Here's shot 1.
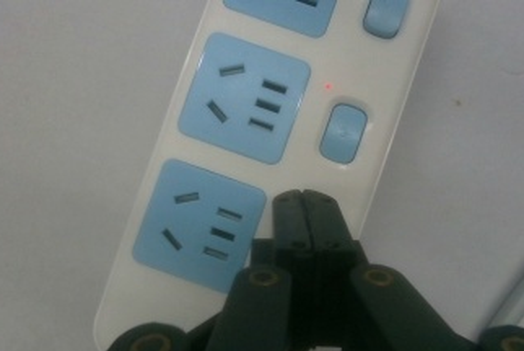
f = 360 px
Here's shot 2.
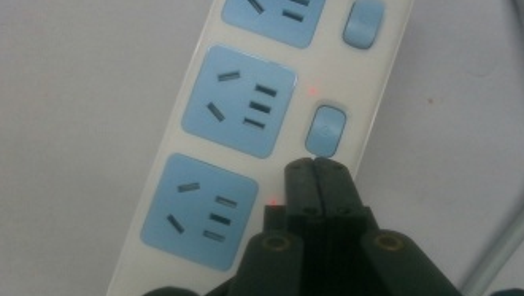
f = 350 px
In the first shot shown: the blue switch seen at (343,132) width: 0.011 m
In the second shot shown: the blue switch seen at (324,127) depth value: 0.124 m
